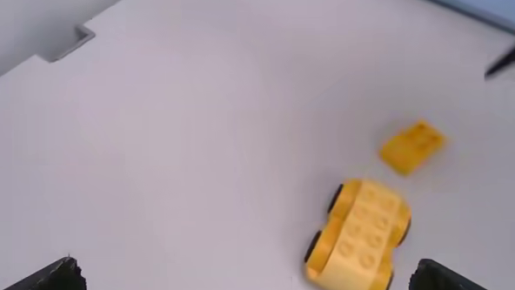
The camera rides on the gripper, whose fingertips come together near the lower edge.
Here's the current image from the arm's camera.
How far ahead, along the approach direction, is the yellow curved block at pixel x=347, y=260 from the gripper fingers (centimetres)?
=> 10.7
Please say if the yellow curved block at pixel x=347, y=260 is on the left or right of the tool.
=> right
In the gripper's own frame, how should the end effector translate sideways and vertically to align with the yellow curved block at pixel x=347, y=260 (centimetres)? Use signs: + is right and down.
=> 7.1, 9.5
